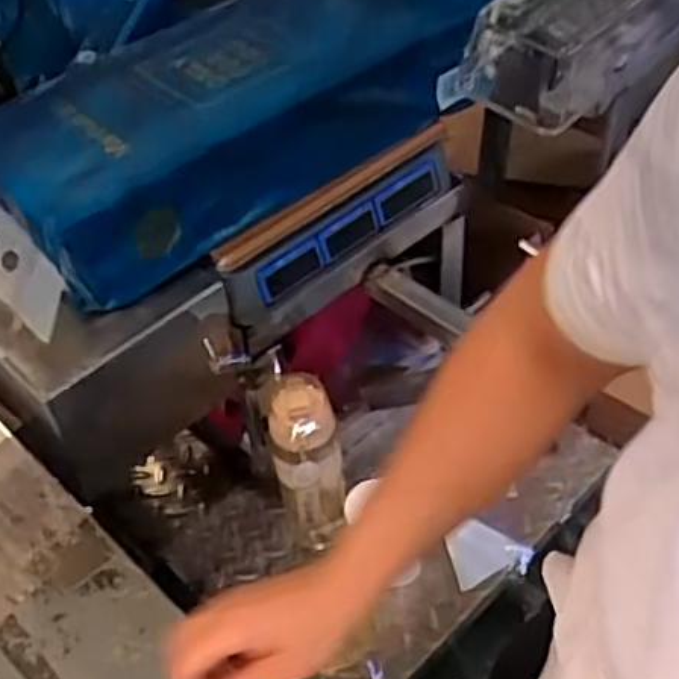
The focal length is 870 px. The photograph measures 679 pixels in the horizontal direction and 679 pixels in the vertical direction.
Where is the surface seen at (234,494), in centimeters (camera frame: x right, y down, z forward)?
(-12.8, 18.9, 104.5)

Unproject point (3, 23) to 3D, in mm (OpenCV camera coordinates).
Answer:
(-755, -710, 1942)

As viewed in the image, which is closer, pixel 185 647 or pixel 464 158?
pixel 185 647

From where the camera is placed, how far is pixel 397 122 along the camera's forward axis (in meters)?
0.918

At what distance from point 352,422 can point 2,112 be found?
56.1 cm

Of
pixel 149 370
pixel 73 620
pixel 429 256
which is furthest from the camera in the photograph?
pixel 429 256

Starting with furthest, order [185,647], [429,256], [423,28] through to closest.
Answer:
[429,256] → [423,28] → [185,647]

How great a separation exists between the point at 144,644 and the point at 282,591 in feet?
0.604

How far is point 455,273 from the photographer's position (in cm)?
112.8

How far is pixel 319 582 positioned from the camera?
0.506 metres

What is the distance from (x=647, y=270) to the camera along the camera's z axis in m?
0.319

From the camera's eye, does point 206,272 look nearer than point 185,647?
No

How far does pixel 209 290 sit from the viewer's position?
811mm

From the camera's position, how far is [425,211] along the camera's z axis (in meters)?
0.978

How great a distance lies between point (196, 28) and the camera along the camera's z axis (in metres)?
0.901

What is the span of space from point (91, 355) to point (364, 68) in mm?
390

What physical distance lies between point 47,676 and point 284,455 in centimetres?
33.3

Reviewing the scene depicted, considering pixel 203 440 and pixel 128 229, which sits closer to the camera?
pixel 128 229

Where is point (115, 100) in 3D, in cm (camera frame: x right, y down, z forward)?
(-20.8, -22.1, 80.3)

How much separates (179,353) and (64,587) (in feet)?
0.789

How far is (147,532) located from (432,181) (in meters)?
0.520

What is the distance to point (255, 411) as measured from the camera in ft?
3.147

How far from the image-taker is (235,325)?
844mm
